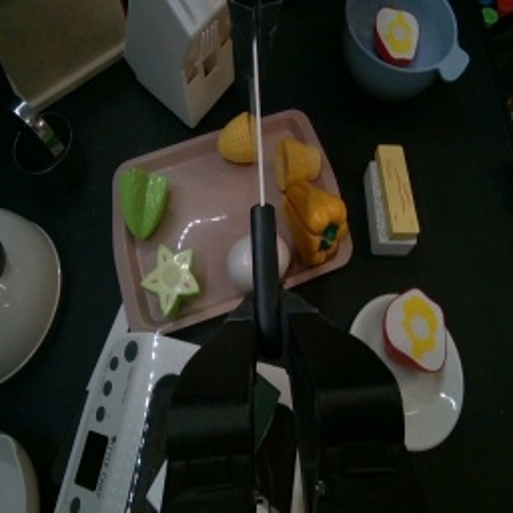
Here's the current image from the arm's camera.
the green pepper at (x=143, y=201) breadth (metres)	0.036
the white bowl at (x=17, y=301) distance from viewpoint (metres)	0.227
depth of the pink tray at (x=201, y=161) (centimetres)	29.7
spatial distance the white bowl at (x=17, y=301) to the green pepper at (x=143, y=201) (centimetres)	10.6
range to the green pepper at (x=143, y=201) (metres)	0.265
